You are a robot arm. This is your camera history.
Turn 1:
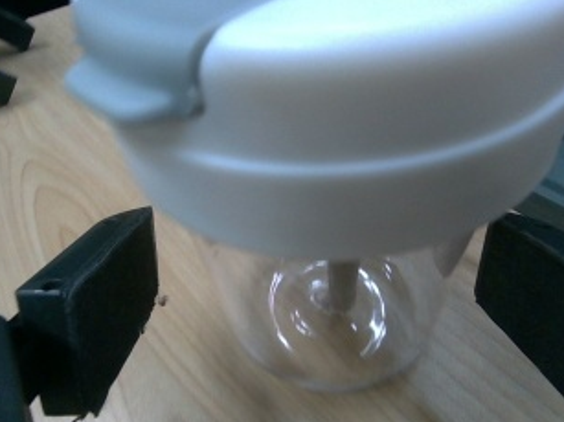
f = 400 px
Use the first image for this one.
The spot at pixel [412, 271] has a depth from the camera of 153 mm.
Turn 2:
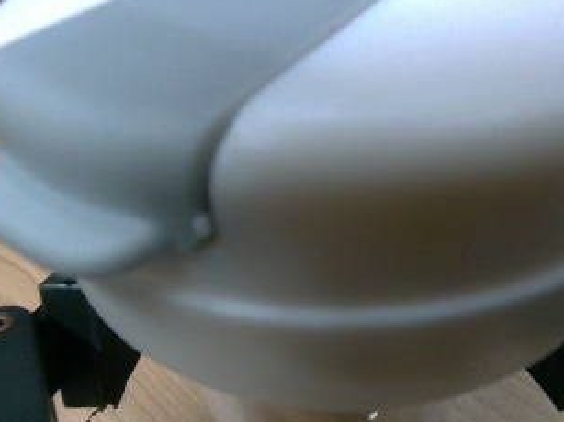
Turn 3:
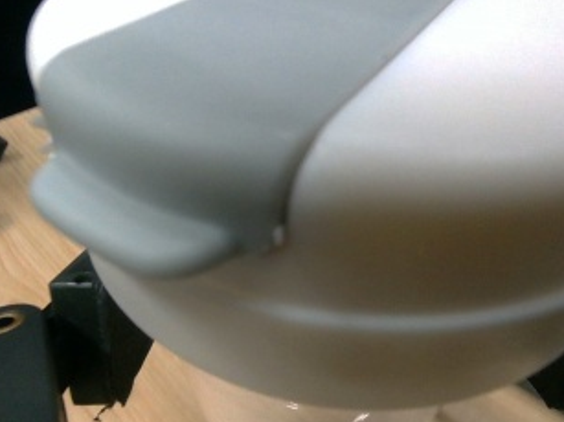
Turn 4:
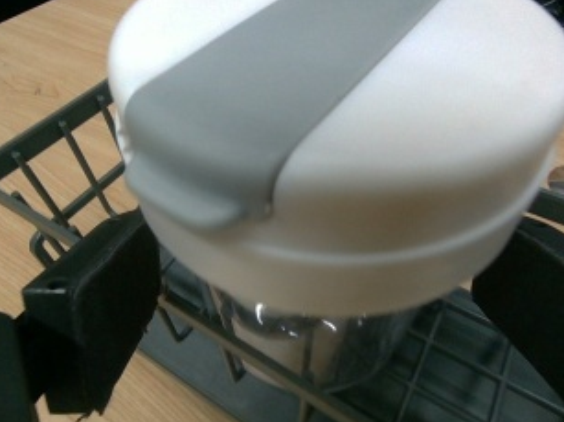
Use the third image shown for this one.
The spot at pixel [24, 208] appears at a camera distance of 299 mm.
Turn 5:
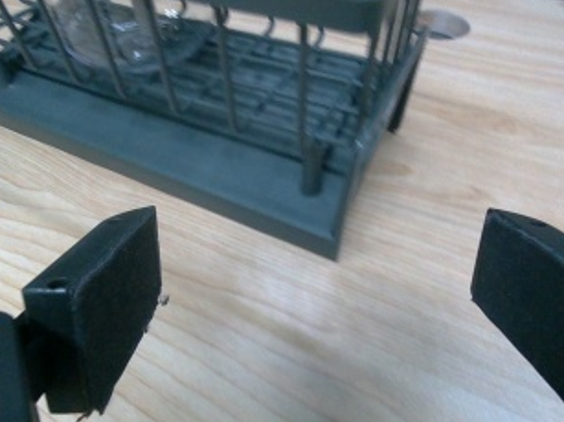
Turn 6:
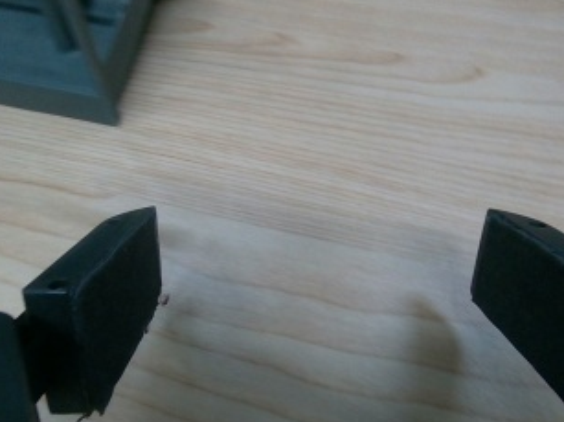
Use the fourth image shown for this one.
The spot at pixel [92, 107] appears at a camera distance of 162 mm.
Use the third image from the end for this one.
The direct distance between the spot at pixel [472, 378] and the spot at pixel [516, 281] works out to 109 mm.
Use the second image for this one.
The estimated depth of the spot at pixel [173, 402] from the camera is 126 mm.
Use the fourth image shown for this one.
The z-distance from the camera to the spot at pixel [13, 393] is 48 mm.
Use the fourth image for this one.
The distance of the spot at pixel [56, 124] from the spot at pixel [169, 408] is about 130 mm.
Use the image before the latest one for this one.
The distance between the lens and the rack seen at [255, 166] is 178 mm.
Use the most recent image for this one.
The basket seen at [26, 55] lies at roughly 137 mm from the camera.
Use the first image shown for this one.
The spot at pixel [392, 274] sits 153 mm from the camera.
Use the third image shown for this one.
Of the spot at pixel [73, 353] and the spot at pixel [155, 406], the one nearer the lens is the spot at pixel [73, 353].
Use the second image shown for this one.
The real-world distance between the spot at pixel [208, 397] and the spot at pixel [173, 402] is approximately 15 mm.
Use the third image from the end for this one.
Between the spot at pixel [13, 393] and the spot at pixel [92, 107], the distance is 138 mm.
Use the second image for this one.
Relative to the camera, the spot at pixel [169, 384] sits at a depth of 130 mm.
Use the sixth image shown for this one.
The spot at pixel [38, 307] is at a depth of 61 mm.
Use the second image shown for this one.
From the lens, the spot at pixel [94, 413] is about 120 mm away.
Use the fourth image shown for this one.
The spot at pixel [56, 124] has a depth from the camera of 147 mm.
